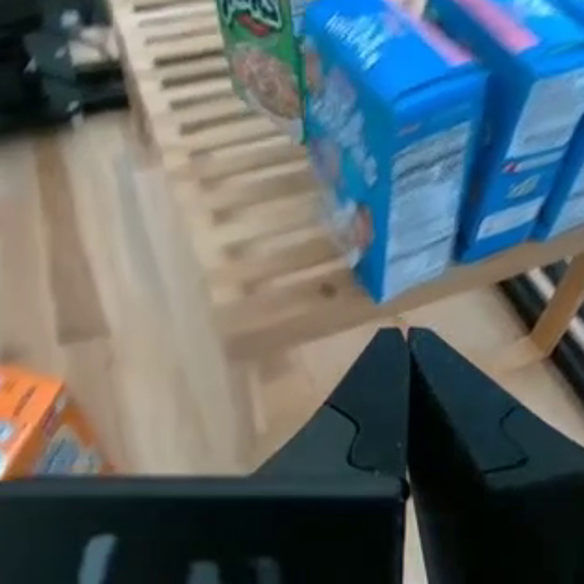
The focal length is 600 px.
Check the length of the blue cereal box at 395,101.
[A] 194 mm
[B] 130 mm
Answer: B
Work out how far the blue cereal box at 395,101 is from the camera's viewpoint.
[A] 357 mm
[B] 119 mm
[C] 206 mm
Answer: C
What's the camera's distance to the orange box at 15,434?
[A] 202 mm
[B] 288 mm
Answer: B
